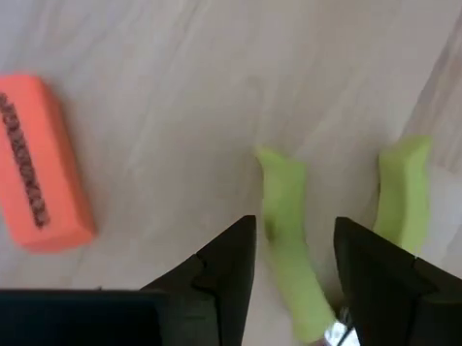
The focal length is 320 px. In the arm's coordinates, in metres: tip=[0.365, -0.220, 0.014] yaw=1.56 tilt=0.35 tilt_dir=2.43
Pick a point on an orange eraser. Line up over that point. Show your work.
Orange eraser: pixel (30, 163)
Spot straight below the gripper: (294, 229)
Error right in the image ≈ -0.084 m
Error up in the image ≈ 0.023 m
Image right, in the arm's axes = (cos(yaw), sin(yaw)) = (cos(1.56), sin(1.56)) = (0.011, 1.000)
Image up, in the arm's axes = (-sin(yaw), cos(yaw)) = (-1.000, 0.011)
Move = error right * image right + error up * image up = -0.084 * (0.011, 1.000) + 0.023 * (-1.000, 0.011) = (-0.024, -0.084) m
Goal = tip + move = (0.365, -0.220) + (-0.024, -0.084) = (0.341, -0.304) m
Distance to move = sqrt((-0.024)^2 + (-0.084)^2) = 0.087 m
Lined up already (within 0.02 m)? 0.087 >= 0.02, so no
